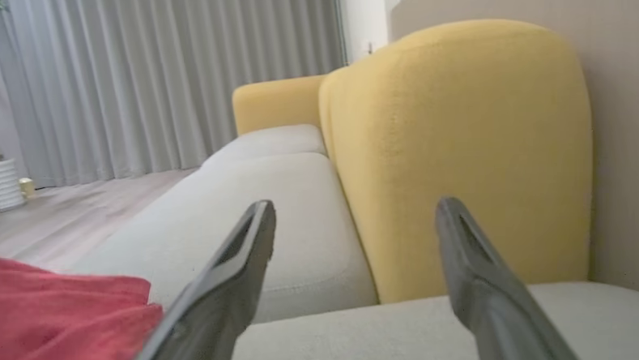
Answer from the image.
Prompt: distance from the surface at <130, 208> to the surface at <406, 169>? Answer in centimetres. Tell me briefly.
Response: Around 250cm.

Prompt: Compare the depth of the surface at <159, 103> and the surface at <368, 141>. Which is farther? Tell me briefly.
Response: The surface at <159, 103>, I'd say.

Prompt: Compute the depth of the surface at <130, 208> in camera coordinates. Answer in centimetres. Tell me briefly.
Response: It's about 263cm away.

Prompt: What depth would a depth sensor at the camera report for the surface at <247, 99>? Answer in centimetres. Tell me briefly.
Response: The depth is 289cm.

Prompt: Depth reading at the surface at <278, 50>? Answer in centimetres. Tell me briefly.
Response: Estimated at 365cm.

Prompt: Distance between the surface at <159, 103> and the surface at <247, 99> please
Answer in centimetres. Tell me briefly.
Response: Looks like 124cm.

